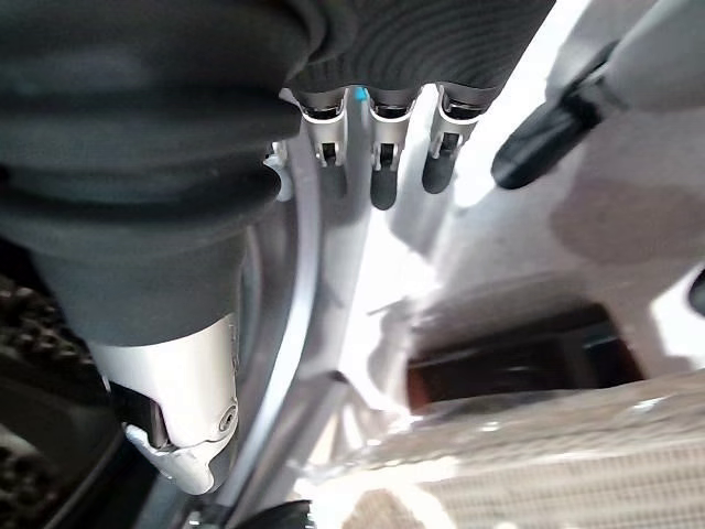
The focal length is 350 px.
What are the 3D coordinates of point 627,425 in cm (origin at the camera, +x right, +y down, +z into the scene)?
(15.5, 7.7, 18.5)

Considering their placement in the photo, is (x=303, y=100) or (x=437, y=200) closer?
(x=303, y=100)

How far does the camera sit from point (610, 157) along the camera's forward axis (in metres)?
0.48

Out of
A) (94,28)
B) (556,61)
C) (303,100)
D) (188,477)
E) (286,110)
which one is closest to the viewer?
(94,28)

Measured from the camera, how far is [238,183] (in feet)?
0.19

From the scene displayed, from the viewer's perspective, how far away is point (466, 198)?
54.9 centimetres

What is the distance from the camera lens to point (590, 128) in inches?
17.57

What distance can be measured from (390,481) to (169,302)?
24.8 cm

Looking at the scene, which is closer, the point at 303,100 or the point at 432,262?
the point at 303,100

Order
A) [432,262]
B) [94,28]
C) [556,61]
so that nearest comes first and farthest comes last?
[94,28] < [556,61] < [432,262]

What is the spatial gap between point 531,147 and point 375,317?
0.37 meters

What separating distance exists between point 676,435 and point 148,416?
0.783ft

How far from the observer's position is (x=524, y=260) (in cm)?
55.7

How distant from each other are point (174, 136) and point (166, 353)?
0.127 ft

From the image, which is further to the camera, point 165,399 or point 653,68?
point 653,68

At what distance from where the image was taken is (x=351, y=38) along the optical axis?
68 millimetres

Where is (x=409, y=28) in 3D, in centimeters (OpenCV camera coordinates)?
(1.5, -5.3, 7.4)

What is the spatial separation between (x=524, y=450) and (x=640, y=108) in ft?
0.87

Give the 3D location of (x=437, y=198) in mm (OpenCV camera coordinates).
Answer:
(163, -132, 558)

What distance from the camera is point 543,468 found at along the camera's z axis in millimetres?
277

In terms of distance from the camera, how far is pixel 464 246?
57.5 cm

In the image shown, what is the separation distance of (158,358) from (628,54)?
0.34 meters

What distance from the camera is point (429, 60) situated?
0.08 m
